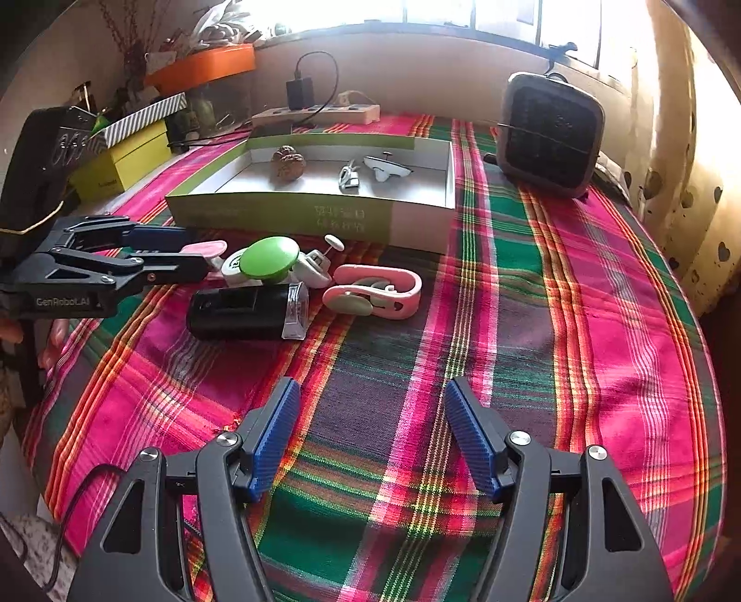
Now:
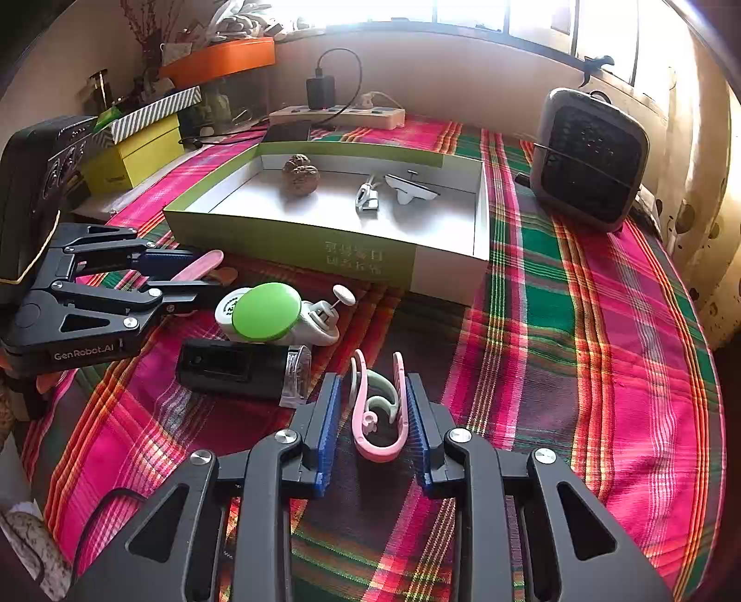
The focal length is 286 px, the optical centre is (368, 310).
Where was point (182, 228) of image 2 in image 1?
[182, 210]
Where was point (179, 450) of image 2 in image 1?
[187, 393]
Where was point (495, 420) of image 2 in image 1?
[476, 339]
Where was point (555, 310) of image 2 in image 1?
[523, 256]
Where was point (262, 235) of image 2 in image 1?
[260, 207]
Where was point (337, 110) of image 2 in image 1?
[316, 109]
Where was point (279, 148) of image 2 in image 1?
[266, 142]
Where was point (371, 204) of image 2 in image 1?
[352, 182]
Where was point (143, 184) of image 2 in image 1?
[135, 186]
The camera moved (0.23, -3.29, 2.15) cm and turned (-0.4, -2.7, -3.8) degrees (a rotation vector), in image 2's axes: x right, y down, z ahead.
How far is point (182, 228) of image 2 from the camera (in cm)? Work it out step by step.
In image 1: (182, 210)
Lens distortion: too large to triangulate
Depth by eye ≈ 18.8 cm
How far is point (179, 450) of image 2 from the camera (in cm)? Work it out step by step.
In image 1: (187, 393)
Lens distortion: too large to triangulate
Depth by eye ≈ 10.4 cm
